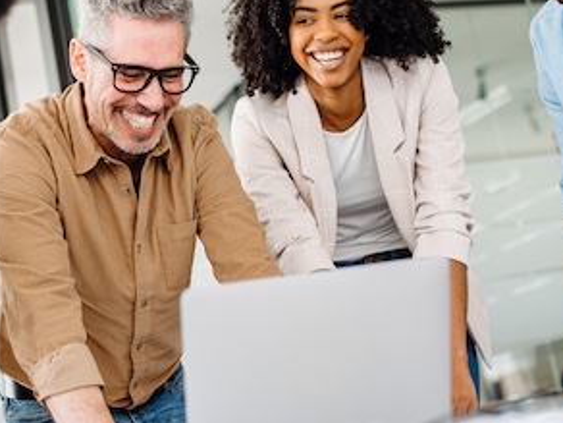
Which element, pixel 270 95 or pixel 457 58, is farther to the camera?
pixel 457 58

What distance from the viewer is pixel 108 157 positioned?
1910 millimetres

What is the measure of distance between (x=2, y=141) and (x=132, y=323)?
39 cm

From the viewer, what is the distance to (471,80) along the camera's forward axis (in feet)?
13.2

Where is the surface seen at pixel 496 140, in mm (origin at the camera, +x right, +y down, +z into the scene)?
(780, -260, 4023)

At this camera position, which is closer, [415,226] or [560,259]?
[415,226]

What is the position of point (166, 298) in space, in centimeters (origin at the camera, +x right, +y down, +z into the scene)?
(-21, 16, 194)

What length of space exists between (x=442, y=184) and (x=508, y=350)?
187 cm

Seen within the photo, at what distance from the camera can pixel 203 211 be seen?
198 cm

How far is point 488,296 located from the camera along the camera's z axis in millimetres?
3837

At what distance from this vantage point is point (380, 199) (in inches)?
88.0

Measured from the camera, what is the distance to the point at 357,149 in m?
2.21

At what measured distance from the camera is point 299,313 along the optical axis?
1046 millimetres

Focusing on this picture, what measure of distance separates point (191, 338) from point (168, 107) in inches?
35.2

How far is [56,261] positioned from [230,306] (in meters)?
0.77

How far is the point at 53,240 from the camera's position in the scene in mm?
1736

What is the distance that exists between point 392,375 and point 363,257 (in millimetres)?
1134

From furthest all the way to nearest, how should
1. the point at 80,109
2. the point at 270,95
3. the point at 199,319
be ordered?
the point at 270,95 → the point at 80,109 → the point at 199,319

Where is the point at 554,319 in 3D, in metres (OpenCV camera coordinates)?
(0.96, 0.38, 3.91)

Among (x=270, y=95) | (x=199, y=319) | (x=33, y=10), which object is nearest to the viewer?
(x=199, y=319)

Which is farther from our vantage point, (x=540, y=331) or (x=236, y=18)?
(x=540, y=331)

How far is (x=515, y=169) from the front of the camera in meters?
4.01

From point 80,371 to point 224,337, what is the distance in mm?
621
